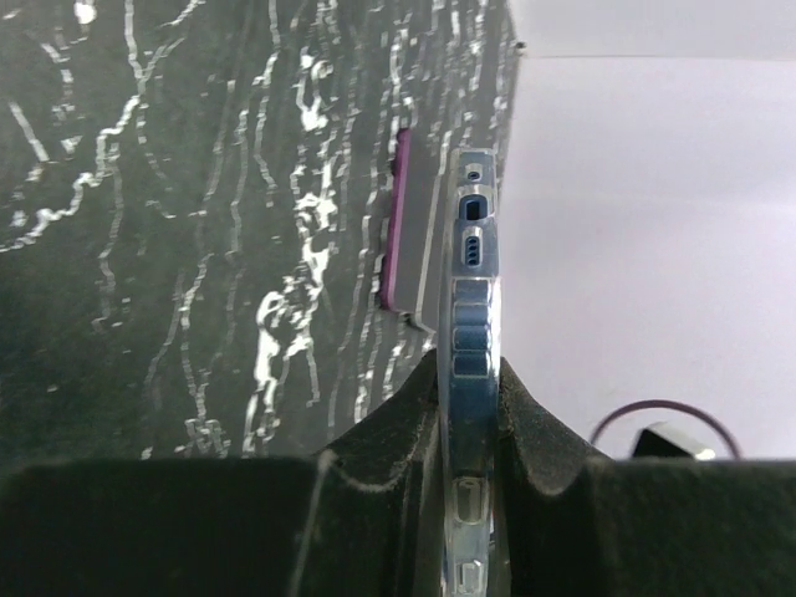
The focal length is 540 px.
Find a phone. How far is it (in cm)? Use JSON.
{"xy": [469, 297], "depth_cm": 10.8}
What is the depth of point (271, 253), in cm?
27.7
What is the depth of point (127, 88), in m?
0.184
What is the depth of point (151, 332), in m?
0.206
